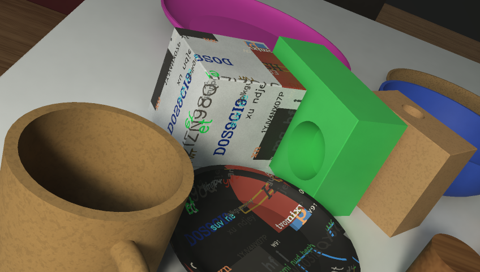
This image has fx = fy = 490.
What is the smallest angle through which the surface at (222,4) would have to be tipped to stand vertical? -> 65°
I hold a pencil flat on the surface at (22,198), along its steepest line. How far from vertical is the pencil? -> 0°
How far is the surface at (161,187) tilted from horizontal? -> 90°
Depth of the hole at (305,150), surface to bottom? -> 21 mm
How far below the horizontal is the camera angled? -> 29°
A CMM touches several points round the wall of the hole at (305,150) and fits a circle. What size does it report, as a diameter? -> 40 mm
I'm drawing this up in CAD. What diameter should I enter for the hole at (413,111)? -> 18 mm
